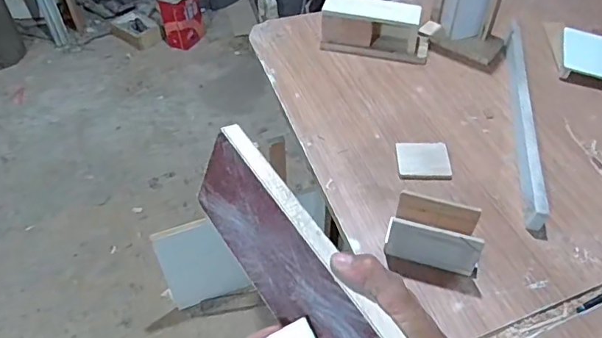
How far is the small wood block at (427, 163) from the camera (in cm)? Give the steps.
Opposite edges: (396, 161), (450, 161)
Real size ~ 8.7 cm
Size in the image = 450 - 396 = 54 px
Focal length ~ 490 px
Distance = focal length * real size / size in the image = 490 * 8.7 / 54 = 78.9 cm
